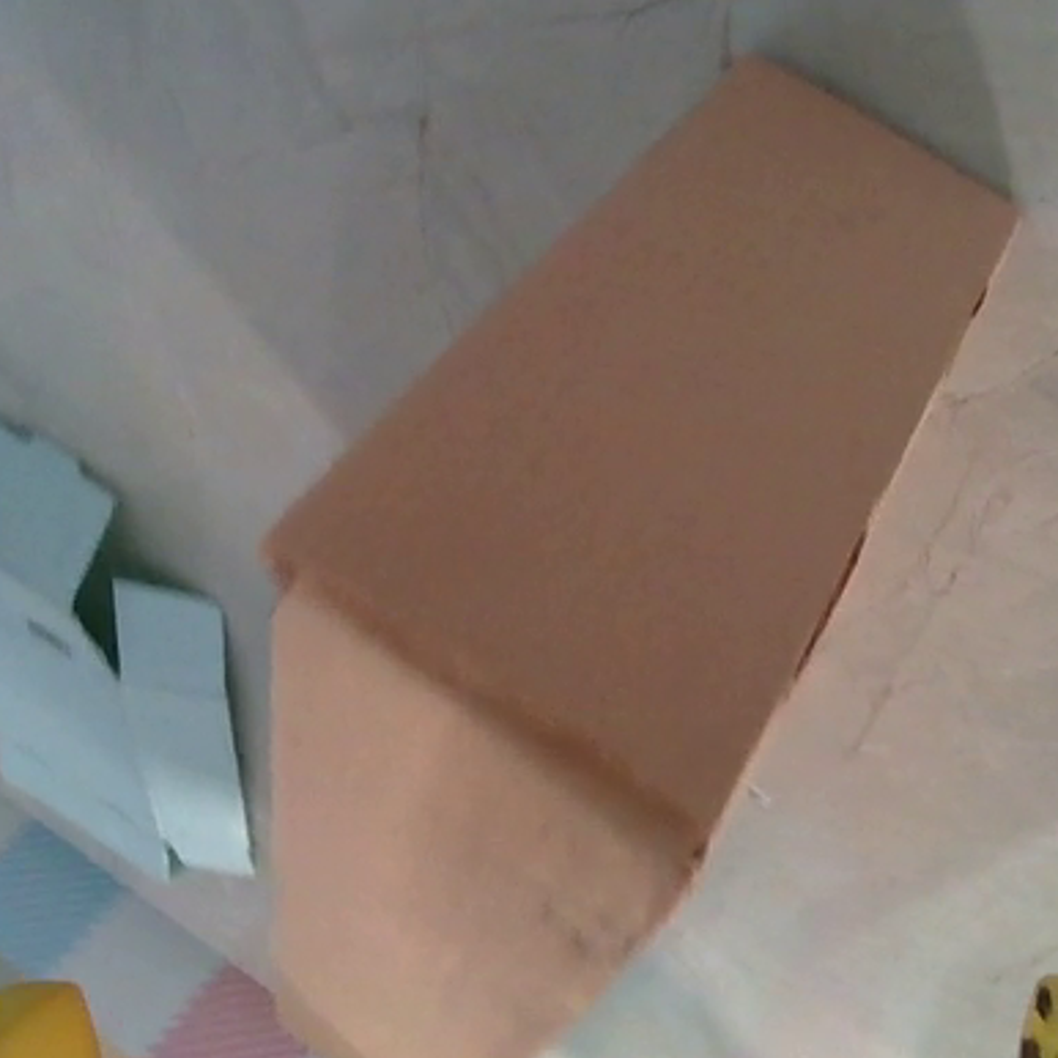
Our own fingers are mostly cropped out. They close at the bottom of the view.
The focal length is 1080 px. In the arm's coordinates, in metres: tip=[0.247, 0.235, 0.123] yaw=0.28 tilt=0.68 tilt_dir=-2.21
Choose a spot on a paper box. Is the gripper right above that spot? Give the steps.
Paper box: pixel (566, 579)
Spot straight below the gripper: (606, 951)
Error right in the picture ~ -0.014 m
Error up in the picture ~ 0.029 m
Picture right, in the arm's axes = (cos(yaw), sin(yaw)) = (cos(0.28), sin(0.28)) = (0.961, 0.276)
Picture up, in the arm's axes = (-sin(yaw), cos(yaw)) = (-0.276, 0.961)
Move = error right * picture right + error up * picture up = -0.014 * (0.961, 0.276) + 0.029 * (-0.276, 0.961) = (-0.021, 0.024) m
Goal = tip + move = (0.247, 0.235) + (-0.021, 0.024) = (0.226, 0.259) m
Distance to move = sqrt((-0.021)**2 + 0.024**2) = 0.032 m
Lined up (within 0.02 m)? 0.032 >= 0.02, so no
